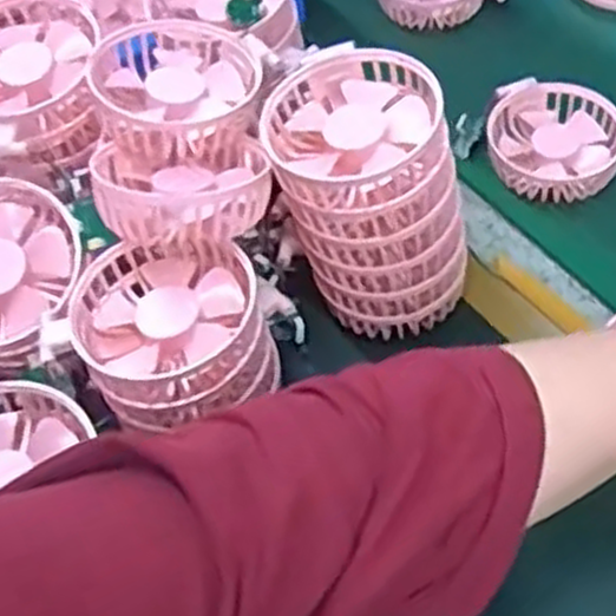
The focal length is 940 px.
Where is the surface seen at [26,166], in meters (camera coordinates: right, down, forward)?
(-0.157, -0.079, 0.531)

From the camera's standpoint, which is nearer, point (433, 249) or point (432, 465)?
point (432, 465)

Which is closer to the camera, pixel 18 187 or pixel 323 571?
pixel 323 571

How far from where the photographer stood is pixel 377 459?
1.131 feet

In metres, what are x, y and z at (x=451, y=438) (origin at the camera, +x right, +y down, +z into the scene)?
(0.052, 0.047, 0.347)

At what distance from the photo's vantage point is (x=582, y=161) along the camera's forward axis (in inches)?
23.82

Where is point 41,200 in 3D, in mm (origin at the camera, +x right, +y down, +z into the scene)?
(-149, -61, 536)

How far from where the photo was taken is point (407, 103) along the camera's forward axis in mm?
474

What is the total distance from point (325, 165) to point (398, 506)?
0.621ft

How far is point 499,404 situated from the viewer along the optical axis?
356mm

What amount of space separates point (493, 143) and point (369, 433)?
33.7 centimetres

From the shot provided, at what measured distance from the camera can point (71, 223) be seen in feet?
1.708

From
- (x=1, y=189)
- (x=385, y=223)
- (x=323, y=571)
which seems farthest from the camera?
(x=1, y=189)

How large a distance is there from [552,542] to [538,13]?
46.2 cm

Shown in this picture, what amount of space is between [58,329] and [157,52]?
16.9 cm

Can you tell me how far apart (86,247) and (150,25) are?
0.442 feet

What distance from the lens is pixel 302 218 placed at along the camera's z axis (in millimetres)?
475

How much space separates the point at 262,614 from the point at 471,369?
0.383ft

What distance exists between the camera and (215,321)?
0.481 m

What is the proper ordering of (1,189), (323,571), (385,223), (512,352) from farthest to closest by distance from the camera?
(1,189) > (385,223) > (512,352) > (323,571)

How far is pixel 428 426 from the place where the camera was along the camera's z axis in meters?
0.347

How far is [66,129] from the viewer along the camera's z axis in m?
0.538

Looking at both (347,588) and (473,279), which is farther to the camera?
(473,279)
